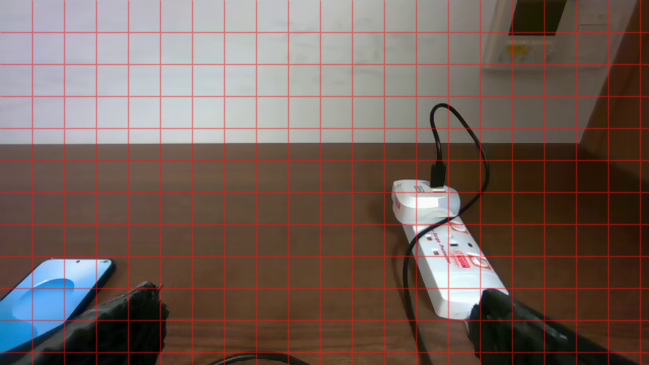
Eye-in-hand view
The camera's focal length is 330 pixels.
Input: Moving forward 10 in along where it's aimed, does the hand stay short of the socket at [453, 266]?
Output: no
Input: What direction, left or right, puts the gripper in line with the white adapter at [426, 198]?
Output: right
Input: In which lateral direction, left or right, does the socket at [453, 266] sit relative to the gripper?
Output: right
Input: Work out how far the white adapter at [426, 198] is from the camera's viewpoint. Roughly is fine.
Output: 14 in
